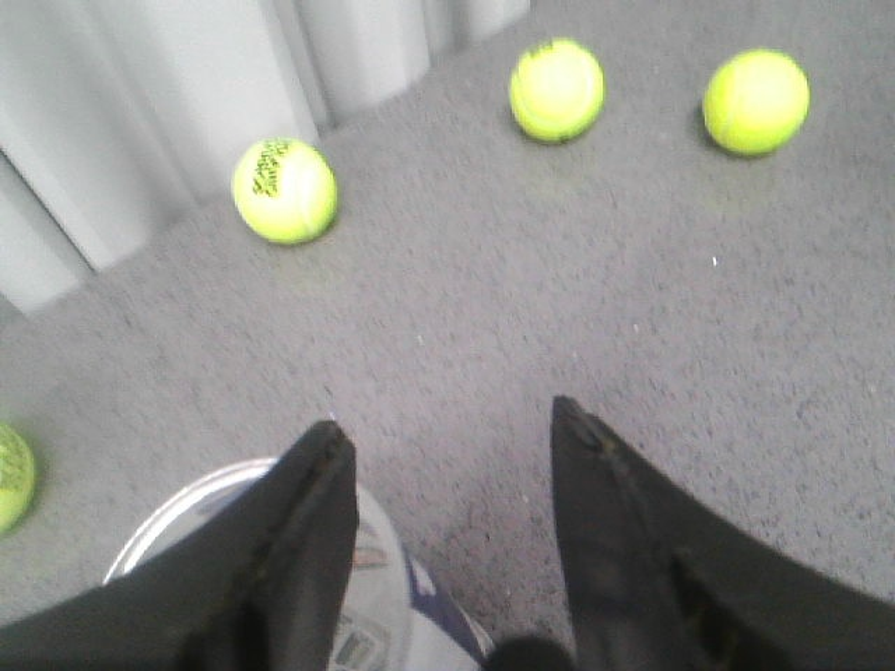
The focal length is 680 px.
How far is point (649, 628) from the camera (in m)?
0.08
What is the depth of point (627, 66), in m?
0.58
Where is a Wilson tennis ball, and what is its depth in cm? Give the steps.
Location: (284, 182)
Endpoints: (232, 191), (336, 191)
Apparent size = 336 - 232 = 104 px
Physical size ≈ 7.0 cm
Depth = focal length · physical size / apparent size = 680 · 7.0 / 104 = 45.8 cm
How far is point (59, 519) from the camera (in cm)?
40.1
